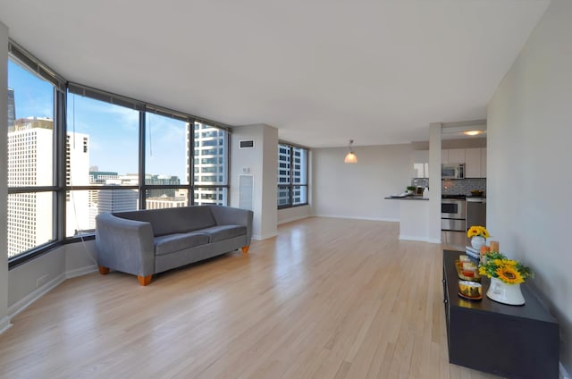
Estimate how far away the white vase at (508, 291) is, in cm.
193.9
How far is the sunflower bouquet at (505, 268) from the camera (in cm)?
194.4
